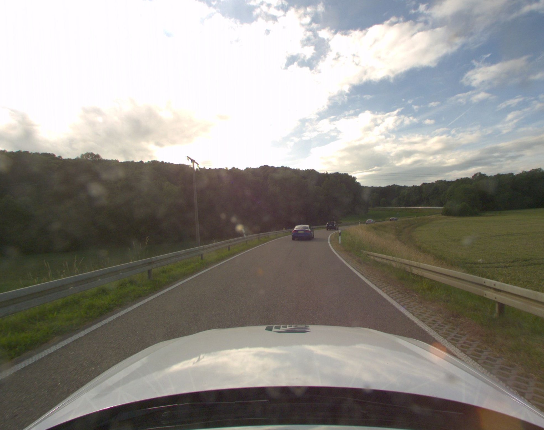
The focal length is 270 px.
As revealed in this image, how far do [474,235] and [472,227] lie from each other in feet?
49.2

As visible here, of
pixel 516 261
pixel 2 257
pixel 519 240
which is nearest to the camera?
pixel 516 261

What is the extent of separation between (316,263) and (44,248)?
3809 inches

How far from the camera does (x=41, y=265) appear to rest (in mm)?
58365

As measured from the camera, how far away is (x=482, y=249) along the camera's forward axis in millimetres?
35454

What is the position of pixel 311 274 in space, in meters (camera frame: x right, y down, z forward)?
(1.21, 1.76, 8.00)

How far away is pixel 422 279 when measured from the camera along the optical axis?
248 inches

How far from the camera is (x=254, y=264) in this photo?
10.3 metres

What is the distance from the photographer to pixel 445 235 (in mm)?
53586

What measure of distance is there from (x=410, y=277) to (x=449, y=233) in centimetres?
6201

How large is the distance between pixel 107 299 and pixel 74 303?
534 mm

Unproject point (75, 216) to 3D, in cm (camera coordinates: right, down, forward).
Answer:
(-5792, 62, 8243)

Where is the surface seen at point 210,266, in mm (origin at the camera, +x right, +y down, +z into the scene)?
(-2227, 1869, 9875)

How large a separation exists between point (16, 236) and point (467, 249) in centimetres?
10730

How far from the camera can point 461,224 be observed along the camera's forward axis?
250ft

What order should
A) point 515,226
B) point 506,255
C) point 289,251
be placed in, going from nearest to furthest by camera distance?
point 289,251, point 506,255, point 515,226

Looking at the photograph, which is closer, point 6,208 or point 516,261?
point 516,261

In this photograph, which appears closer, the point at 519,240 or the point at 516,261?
the point at 516,261

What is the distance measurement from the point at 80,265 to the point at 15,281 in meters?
13.7

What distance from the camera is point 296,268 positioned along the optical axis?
363 inches

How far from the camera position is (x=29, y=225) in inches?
3238

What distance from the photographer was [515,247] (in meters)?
35.2

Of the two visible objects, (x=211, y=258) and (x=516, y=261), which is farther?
(x=516, y=261)
